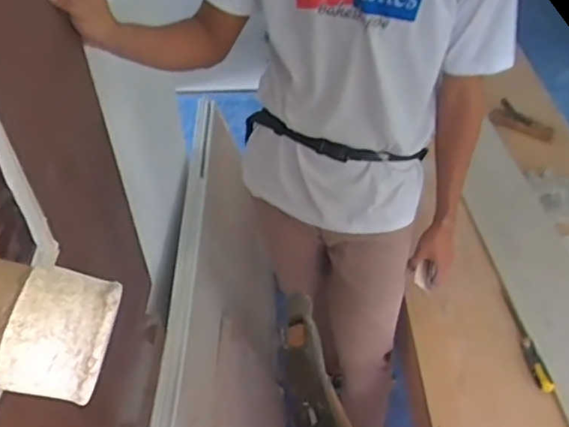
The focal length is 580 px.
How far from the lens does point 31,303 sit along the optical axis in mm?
151

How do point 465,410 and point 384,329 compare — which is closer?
point 465,410

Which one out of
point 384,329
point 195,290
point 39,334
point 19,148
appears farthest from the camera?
point 195,290

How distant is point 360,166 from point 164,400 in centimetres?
60.2

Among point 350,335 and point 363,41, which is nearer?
point 363,41

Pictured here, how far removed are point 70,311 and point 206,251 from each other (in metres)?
1.400

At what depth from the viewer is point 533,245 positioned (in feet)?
4.542

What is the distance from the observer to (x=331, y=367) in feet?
5.479

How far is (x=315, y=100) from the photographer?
1.011 m

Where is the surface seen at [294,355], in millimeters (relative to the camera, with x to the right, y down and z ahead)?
(7, 92, 383)

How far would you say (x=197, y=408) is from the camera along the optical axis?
4.792 feet

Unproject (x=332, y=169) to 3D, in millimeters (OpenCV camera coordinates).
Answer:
(86, -78, 1039)

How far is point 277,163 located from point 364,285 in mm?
329

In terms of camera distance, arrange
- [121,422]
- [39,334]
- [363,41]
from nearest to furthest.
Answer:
[39,334] < [363,41] < [121,422]

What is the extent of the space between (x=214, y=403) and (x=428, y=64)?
990 mm

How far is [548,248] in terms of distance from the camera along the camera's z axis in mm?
1364

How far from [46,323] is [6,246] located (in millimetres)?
483

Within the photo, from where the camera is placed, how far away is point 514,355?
1161mm

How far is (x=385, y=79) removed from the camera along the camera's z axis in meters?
1.006

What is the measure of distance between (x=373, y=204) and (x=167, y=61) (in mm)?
442

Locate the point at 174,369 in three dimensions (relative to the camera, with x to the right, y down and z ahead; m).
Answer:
(-0.232, 0.329, 1.258)

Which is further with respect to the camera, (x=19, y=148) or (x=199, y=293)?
(x=199, y=293)

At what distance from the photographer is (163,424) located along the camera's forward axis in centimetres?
112.3
